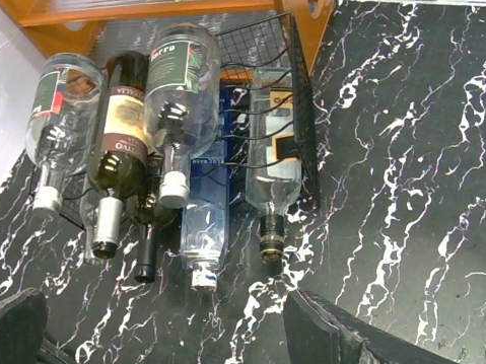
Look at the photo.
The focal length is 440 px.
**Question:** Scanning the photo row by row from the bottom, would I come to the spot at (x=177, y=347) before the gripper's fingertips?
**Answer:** Yes.

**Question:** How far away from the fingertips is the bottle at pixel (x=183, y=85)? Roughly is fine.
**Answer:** Approximately 0.41 m.

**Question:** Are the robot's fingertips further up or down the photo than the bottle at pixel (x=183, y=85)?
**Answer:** Down.

